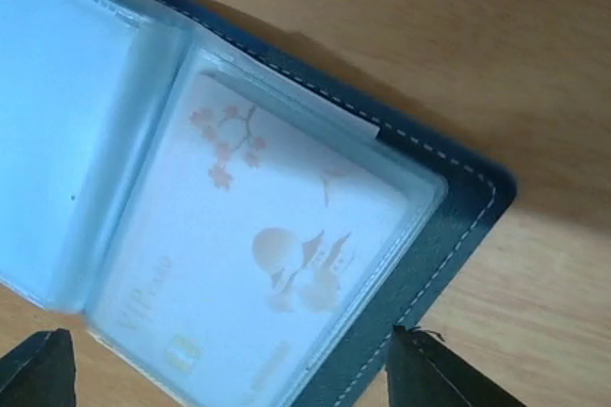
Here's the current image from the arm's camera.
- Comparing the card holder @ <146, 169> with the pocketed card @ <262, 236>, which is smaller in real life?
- the pocketed card
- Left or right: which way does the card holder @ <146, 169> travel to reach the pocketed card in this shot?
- right
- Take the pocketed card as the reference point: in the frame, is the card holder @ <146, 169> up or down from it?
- up
